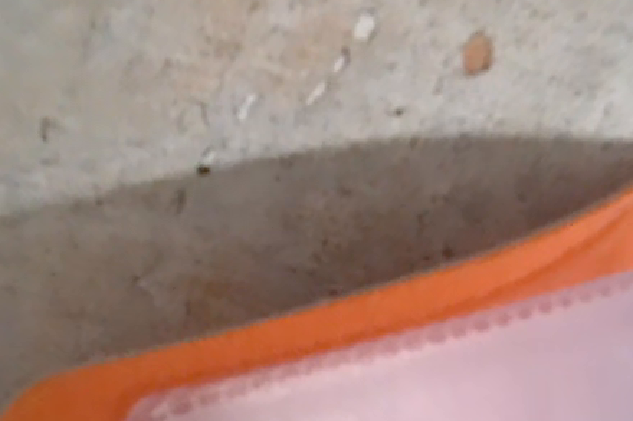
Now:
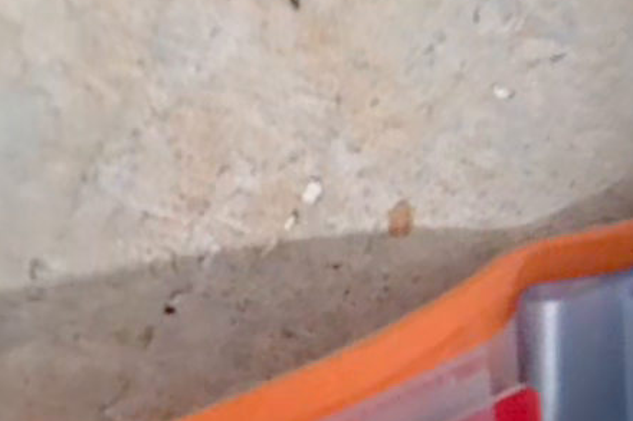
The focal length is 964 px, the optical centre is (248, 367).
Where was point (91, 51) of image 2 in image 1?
out of view
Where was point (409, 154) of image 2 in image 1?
out of view
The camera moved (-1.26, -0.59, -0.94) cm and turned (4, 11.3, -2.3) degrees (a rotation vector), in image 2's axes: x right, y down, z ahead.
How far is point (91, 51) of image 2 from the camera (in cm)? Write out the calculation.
Same point in image 1: out of view, so can't triangulate
Depth ≈ 8.5 cm
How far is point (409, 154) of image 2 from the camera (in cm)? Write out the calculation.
Same point in image 1: out of view, so can't triangulate
Depth ≈ 10.5 cm
